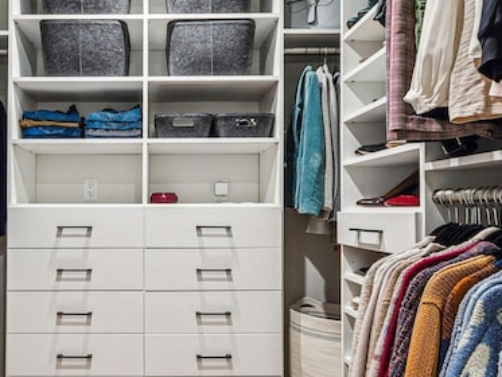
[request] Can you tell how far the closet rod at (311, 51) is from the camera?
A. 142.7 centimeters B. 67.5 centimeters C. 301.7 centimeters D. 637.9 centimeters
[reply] C
